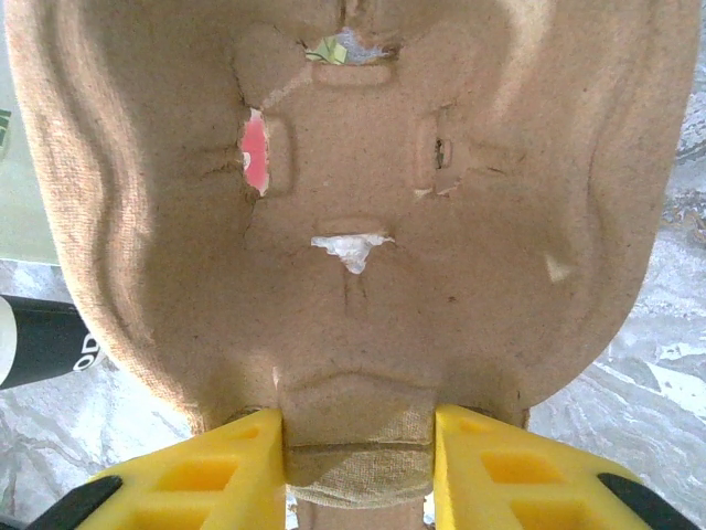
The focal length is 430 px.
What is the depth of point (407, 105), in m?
0.101
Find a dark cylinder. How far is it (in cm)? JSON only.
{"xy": [39, 343], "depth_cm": 35.5}
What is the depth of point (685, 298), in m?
0.257
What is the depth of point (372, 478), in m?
0.087
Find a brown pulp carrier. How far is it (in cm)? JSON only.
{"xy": [353, 221], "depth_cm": 11.0}
